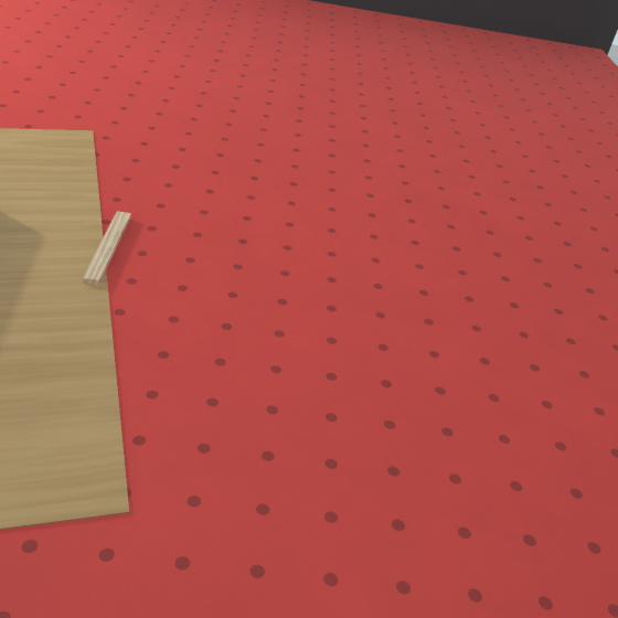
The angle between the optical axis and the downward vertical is 53 degrees.
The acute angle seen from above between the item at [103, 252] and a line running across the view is 87 degrees.
